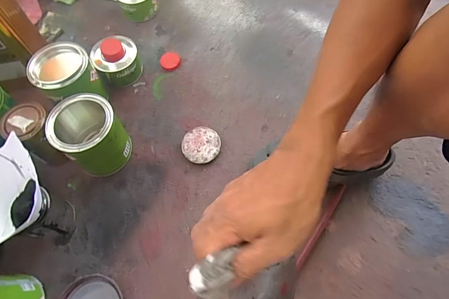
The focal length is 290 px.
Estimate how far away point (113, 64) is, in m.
0.624
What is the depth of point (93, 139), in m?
0.491
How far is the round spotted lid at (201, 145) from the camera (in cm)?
59.1
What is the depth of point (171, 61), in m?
0.697
